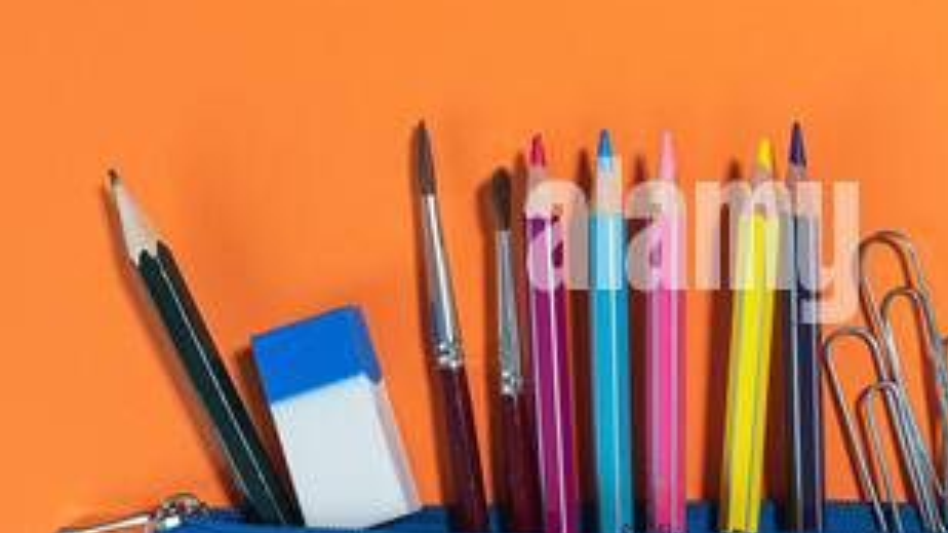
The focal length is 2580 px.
Query: Can I get the width of the black pencil seen at <204, 365>? No need to be exact. Tell me briefly.
Result: The black pencil seen at <204, 365>: about 6 mm.
